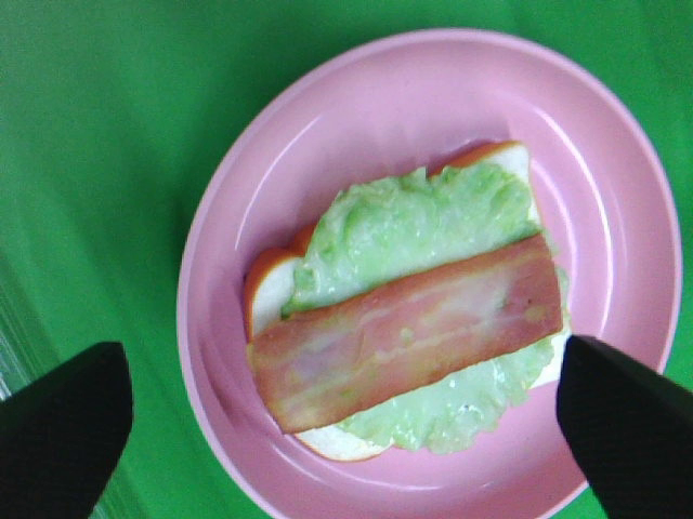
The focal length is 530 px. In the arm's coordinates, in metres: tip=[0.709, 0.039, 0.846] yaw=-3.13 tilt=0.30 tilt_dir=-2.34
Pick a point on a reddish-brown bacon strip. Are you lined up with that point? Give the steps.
Reddish-brown bacon strip: at (328, 362)
Where the gripper would land: (292, 286)
Offset right in the picture ≈ 0.013 m
Offset up in the picture ≈ -0.028 m
Picture right, in the arm's axes = (cos(yaw), sin(yaw)) = (cos(-3.13), sin(-3.13)) = (-1.000, -0.012)
Picture up, in the arm's axes = (-sin(yaw), cos(yaw)) = (0.012, -1.000)
Move = offset right × picture right + offset up × picture up = 0.013 × (-1.000, -0.012) + (-0.028) × (0.012, -1.000) = (-0.013, 0.028) m
Goal = tip + move = (0.709, 0.039) + (-0.013, 0.028) = (0.696, 0.067) m
Distance to move = √((-0.013)² + 0.028²) = 0.031 m
Lined up (within 0.02 m)? 0.031 ≥ 0.02, so no
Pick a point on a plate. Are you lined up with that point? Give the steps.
Plate: at (388, 108)
Where the gripper would land: (292, 286)
Offset right in the picture ≈ 0.040 m
Offset up in the picture ≈ 0.069 m
Picture right, in the arm's axes = (cos(yaw), sin(yaw)) = (cos(-3.13), sin(-3.13)) = (-1.000, -0.012)
Picture up, in the arm's axes = (-sin(yaw), cos(yaw)) = (0.012, -1.000)
Move = offset right × picture right + offset up × picture up = 0.040 × (-1.000, -0.012) + 0.069 × (0.012, -1.000) = (-0.039, -0.069) m
Goal = tip + move = (0.709, 0.039) + (-0.039, -0.069) = (0.670, -0.030) m
Distance to move = √((-0.039)² + (-0.069)²) = 0.079 m
Lined up (within 0.02 m)? 0.079 ≥ 0.02, so no
